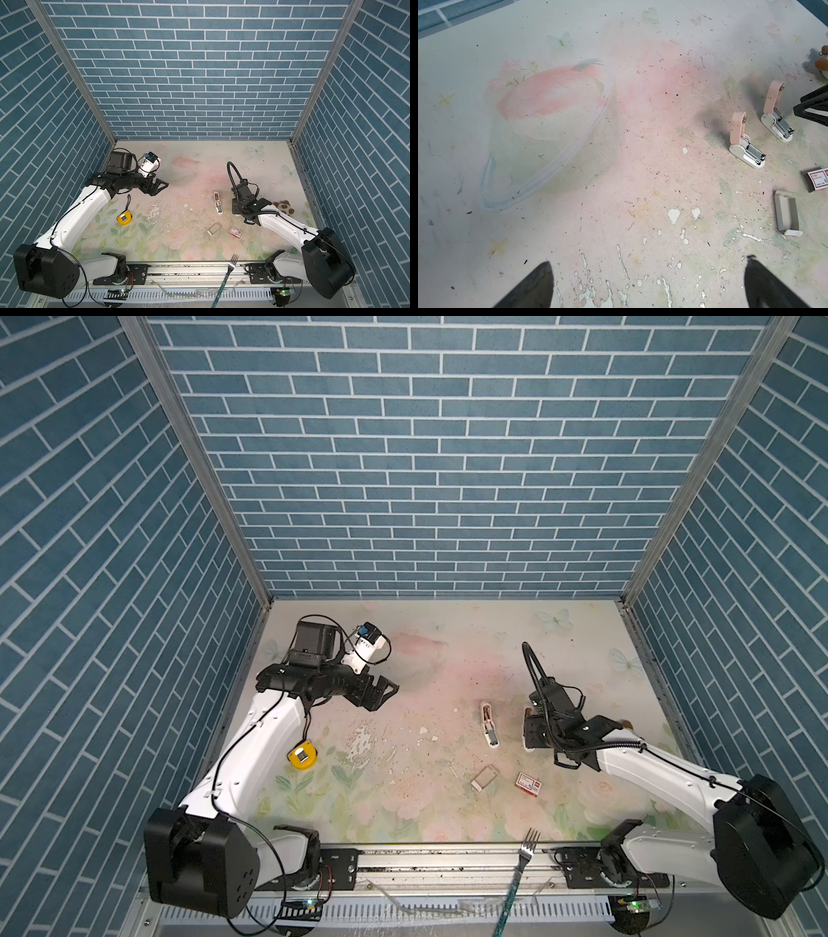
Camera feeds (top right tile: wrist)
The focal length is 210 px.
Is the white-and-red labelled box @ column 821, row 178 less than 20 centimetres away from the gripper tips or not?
no
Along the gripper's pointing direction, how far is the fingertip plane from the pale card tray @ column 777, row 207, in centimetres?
19.8 centimetres
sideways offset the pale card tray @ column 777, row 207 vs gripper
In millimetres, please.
right: 216 millimetres
